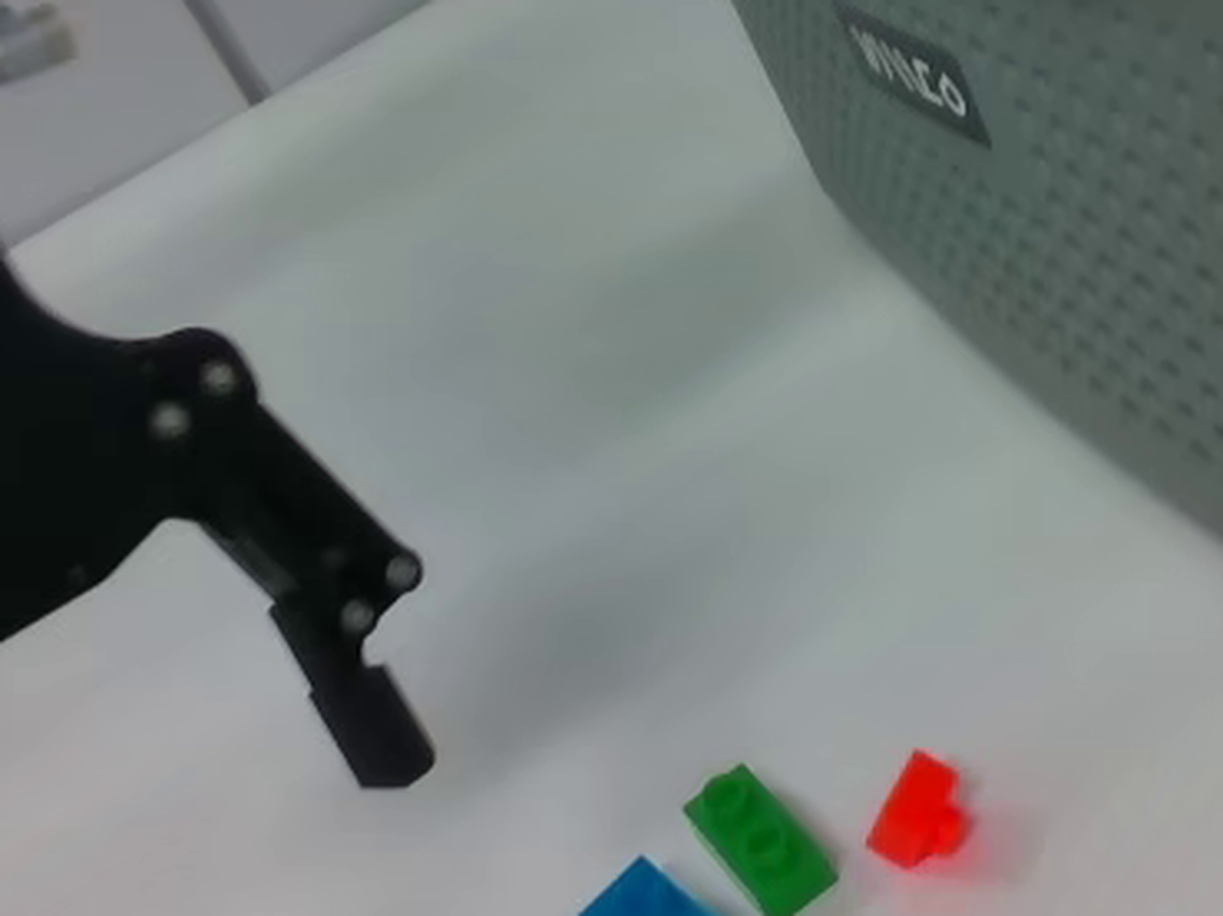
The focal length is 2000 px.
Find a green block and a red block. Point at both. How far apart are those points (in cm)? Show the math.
Green block: pixel (735, 815), depth ≈ 38.8 cm
Red block: pixel (920, 825), depth ≈ 36.8 cm
Difference across the image ≈ 3.3 cm
Depth difference = 38.8 − 36.8 = 2.0 cm
Straight-line distance = √(difference across the image² + depth difference²) = √(3.3² + 2.0²) = 3.9 cm
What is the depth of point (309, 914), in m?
0.434
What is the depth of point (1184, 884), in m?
0.349
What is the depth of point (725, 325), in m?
0.537
